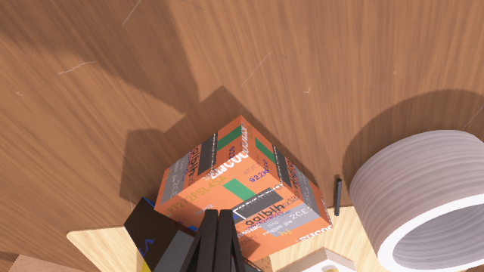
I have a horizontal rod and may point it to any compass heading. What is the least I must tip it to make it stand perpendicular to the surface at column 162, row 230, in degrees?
0 deg
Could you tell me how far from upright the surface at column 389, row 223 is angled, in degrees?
0 deg
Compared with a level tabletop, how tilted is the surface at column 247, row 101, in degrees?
0 deg
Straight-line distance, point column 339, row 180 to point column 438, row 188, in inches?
2.3 in
